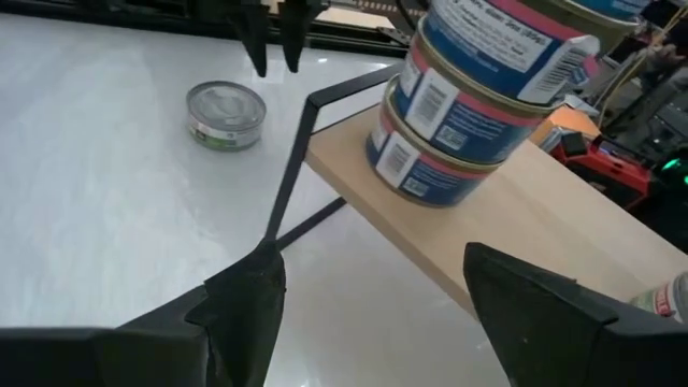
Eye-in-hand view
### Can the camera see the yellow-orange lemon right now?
Nope

